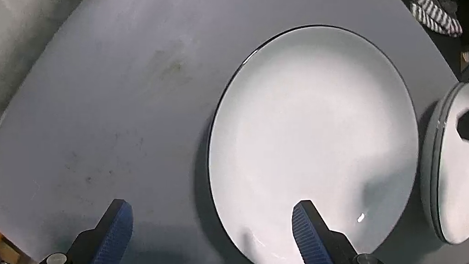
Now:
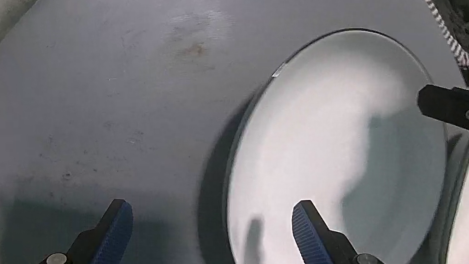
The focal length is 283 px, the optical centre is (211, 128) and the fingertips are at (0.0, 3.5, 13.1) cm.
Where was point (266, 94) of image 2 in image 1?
[227, 94]
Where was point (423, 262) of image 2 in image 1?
[416, 222]
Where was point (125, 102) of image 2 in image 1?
[126, 116]
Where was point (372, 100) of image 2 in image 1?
[337, 85]
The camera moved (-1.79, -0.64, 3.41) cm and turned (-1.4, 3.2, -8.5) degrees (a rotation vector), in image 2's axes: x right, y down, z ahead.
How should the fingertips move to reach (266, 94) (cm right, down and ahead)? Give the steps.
In image 1: (227, 94)
Lens distortion: small
Corrected for the turn = (227, 94) rotated by (1.4, -3.2, 8.5) degrees = (217, 89)
Disparity in x = 217 - 266 = -49 px
Pixels from centre = 217 - 211 = 6 px
Depth = (focal length · move right - pixels from centre · move ahead) / disparity = (283 · (-1.79) - 6 · 3.41) / (-49) = (-506.57 - 20.46) / (-49) = -527.03 / (-49) = 10.8 cm
Right of the camera = (x - centre x) · depth / focal length = (266 - 211) · 10.8 / 283 = 2.1 cm
Down from the camera = (y - centre y) · depth / focal length = (94 - 128) · 10.8 / 283 = -1.3 cm
Offset = (right, down, depth) - fingertips = (2.1, -1.3, 10.8) - (0.0, 3.5, 13.1) = (2.1, -4.8, -2.3) cm
Between the fingers? no
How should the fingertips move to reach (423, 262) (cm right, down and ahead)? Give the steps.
In image 1: (416, 222)
Lens distortion: too large to triangulate
Estimated depth ≈ 17.8 cm
Right of the camera ≈ 18.9 cm
Down from the camera ≈ 11.9 cm
Offset = (right, down, depth) - fingertips = (18.9, 11.9, 17.8) - (0.0, 3.5, 13.1) = (18.9, 8.4, 4.7) cm
Between the fingers? no
